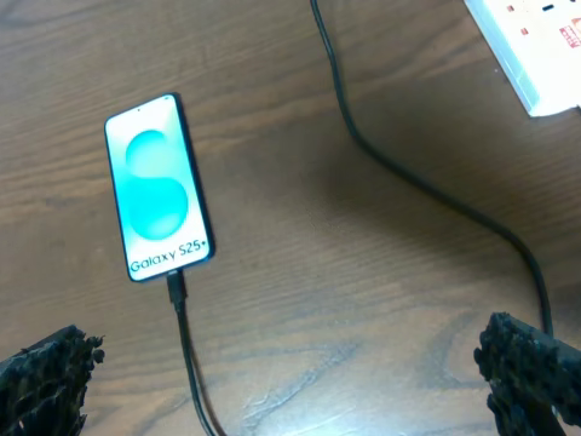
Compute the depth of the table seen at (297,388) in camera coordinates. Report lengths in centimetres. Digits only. 28
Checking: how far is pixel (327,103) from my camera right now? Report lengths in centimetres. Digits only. 33
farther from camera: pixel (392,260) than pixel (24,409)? Yes
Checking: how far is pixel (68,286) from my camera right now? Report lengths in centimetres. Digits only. 33
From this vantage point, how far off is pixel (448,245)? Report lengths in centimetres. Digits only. 28
